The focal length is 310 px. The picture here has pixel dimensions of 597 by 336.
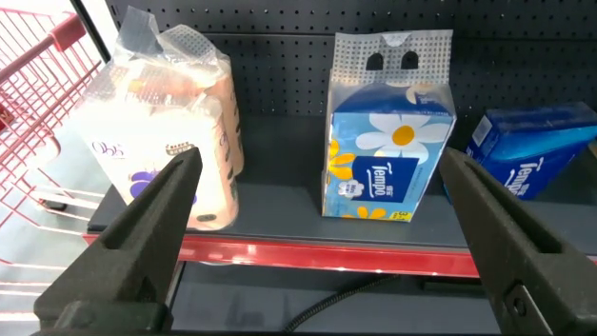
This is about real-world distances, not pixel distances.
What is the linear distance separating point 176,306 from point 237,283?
154 millimetres

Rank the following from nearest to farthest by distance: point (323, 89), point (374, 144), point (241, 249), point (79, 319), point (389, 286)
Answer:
point (79, 319), point (374, 144), point (241, 249), point (323, 89), point (389, 286)

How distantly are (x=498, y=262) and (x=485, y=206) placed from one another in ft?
0.057

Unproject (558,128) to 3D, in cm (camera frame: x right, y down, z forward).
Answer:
(32.7, -5.0, 39.8)

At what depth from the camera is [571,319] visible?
0.218 ft

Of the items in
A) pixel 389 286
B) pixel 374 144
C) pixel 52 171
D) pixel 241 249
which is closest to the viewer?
pixel 374 144

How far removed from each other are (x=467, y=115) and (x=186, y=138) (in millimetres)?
536

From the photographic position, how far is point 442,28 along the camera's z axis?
50.5cm

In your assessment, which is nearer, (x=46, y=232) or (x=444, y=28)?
(x=444, y=28)

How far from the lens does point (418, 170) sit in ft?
1.275

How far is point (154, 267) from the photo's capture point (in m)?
0.087

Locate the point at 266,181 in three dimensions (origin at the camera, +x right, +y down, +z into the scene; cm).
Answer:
(-5.3, 2.2, 52.4)

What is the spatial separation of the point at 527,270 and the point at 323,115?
57.1 centimetres

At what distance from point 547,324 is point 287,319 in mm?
745

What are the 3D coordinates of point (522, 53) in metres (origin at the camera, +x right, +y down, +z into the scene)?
(0.373, -0.191, 0.527)

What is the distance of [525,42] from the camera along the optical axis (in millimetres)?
514

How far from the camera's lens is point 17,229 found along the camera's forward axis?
88.1 centimetres

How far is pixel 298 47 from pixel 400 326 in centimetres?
65.0

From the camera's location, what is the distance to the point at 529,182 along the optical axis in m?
0.469

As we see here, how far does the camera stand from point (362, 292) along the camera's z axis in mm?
772

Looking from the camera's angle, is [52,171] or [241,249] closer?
[241,249]

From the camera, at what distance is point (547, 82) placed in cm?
56.2

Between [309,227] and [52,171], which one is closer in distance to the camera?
[309,227]
